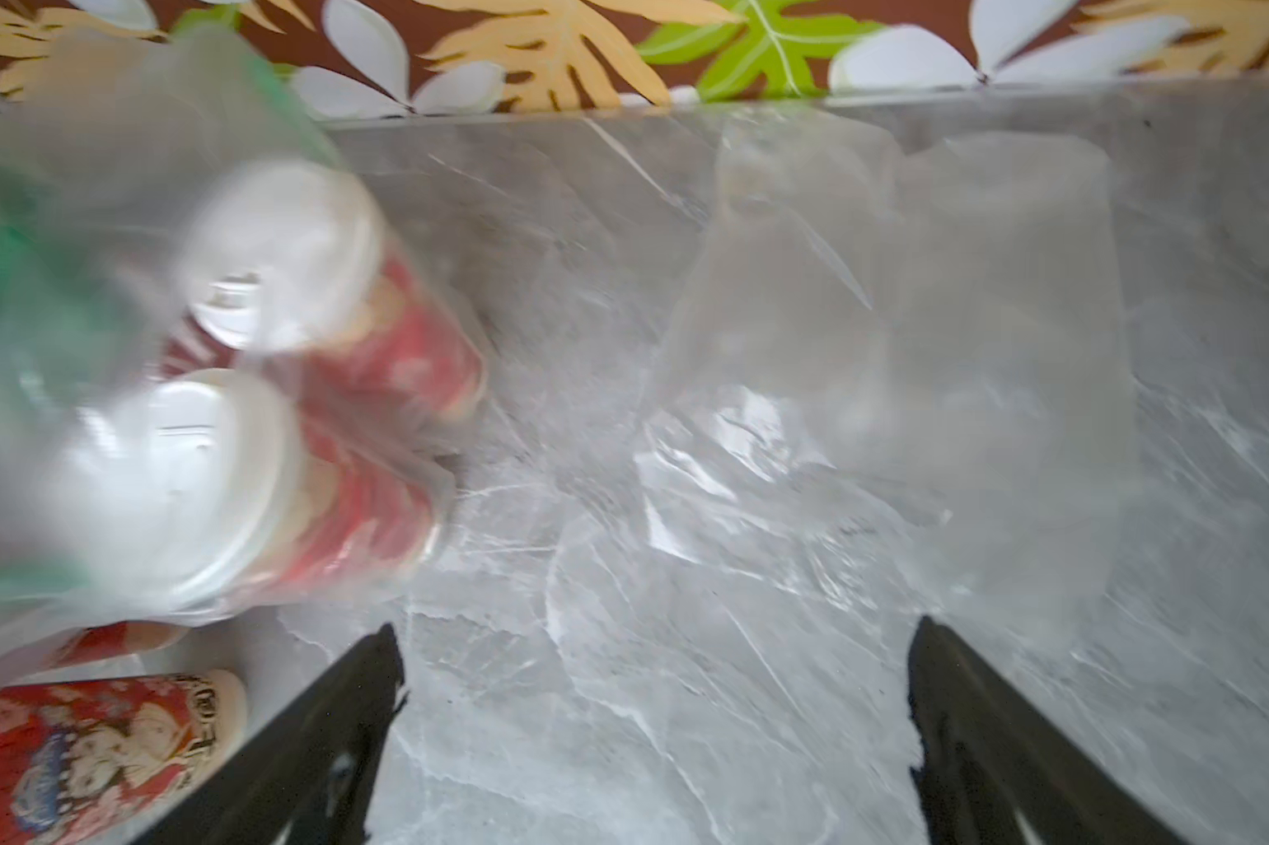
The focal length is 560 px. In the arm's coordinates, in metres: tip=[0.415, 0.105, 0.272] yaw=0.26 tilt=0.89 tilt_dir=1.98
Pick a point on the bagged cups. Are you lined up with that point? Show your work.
Bagged cups: at (263, 386)
Where the gripper would land if lowered straight down: (720, 627)
Gap right in the picture ~ -0.179 m
Gap up in the picture ~ 0.088 m
Picture right, in the arm's axes = (cos(yaw), sin(yaw)) = (cos(0.26), sin(0.26)) = (0.966, 0.257)
Picture up, in the arm's axes = (-sin(yaw), cos(yaw)) = (-0.257, 0.966)
Move = gap right * picture right + gap up * picture up = -0.179 * (0.966, 0.257) + 0.088 * (-0.257, 0.966) = (-0.196, 0.039) m
Goal = tip + move = (0.415, 0.105) + (-0.196, 0.039) = (0.219, 0.144) m
Length of the move = sqrt((-0.196)**2 + 0.039**2) = 0.200 m
Lined up (within 0.02 m)? 0.200 >= 0.02, so no
